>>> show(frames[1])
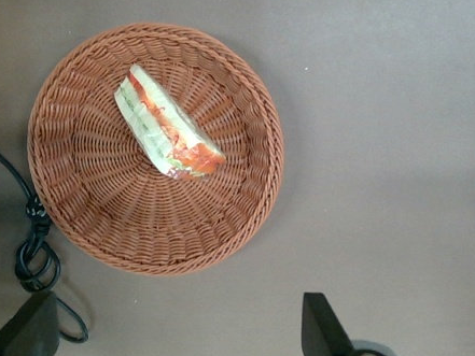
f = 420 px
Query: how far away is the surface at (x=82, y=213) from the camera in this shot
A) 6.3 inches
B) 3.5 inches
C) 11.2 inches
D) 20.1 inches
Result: D) 20.1 inches
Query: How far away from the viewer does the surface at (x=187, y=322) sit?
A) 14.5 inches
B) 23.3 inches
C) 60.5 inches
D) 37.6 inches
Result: B) 23.3 inches
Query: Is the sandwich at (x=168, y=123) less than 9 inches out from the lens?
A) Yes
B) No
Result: B) No
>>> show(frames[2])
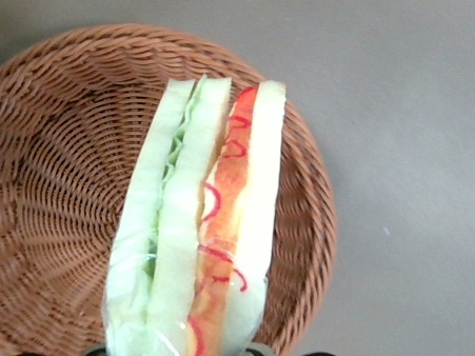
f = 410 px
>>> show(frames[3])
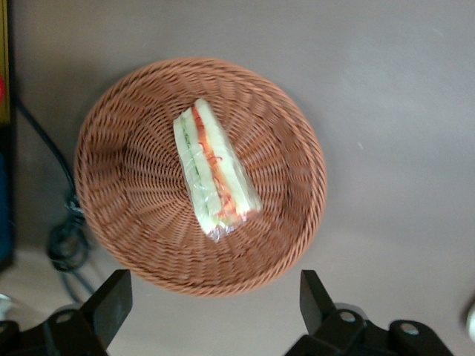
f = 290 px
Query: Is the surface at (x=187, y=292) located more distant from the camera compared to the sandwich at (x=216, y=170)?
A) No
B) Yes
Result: B) Yes
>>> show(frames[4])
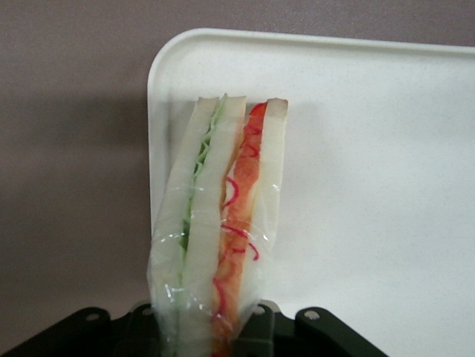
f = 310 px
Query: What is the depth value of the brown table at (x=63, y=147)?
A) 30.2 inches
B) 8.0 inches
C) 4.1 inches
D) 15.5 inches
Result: B) 8.0 inches
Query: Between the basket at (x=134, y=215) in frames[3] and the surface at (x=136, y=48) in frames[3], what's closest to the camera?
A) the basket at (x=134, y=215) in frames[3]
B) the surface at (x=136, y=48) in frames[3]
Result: B) the surface at (x=136, y=48) in frames[3]
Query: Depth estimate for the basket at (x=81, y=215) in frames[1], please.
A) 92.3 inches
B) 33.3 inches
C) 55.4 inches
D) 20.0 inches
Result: D) 20.0 inches
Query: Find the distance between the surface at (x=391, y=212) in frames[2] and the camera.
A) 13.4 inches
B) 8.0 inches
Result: A) 13.4 inches
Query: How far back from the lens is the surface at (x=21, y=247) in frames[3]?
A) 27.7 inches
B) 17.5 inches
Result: B) 17.5 inches
